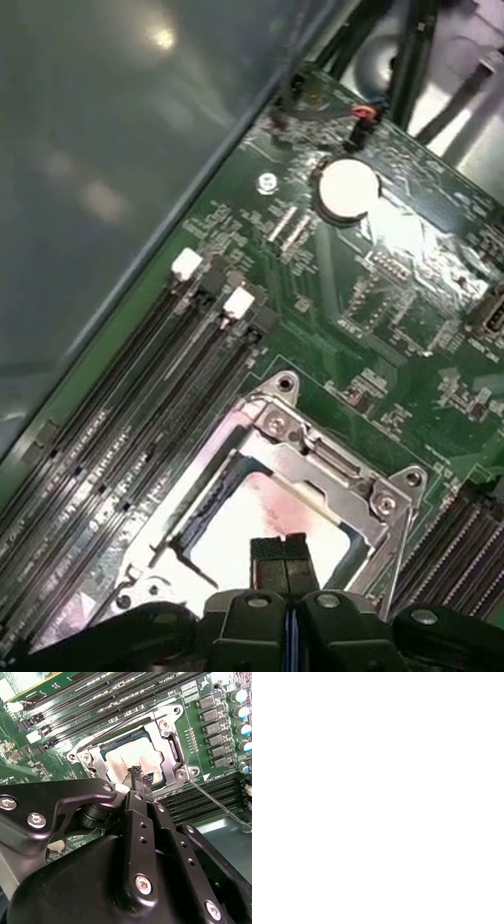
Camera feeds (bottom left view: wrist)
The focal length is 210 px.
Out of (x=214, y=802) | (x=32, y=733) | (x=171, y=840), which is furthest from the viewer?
(x=214, y=802)

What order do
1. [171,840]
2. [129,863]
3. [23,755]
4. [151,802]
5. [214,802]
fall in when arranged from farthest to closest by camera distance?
1. [214,802]
2. [23,755]
3. [151,802]
4. [171,840]
5. [129,863]

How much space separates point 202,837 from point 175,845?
3.5 cm

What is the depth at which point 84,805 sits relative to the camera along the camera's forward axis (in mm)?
107

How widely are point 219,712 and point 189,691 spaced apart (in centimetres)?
3.0

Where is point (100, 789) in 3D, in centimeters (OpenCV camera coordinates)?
(-1.3, -0.5, 10.9)

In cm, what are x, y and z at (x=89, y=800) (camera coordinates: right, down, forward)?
(-1.8, 0.1, 10.0)

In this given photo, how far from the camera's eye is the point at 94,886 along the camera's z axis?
62 millimetres

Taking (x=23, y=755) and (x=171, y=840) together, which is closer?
(x=171, y=840)

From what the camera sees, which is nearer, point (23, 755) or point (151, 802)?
point (151, 802)

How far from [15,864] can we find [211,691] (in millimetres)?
168

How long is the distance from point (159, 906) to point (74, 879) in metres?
0.029

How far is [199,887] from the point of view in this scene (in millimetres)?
72

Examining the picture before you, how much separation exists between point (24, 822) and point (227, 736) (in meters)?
0.168

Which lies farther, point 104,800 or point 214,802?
point 214,802

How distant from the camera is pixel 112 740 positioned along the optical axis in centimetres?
16.9

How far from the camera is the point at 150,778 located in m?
0.167

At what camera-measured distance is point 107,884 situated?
0.065 metres

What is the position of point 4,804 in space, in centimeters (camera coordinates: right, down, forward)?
(-4.2, 0.2, 7.0)

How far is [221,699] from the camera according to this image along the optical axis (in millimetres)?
159

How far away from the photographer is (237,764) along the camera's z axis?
186 mm

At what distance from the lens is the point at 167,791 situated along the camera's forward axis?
0.650ft
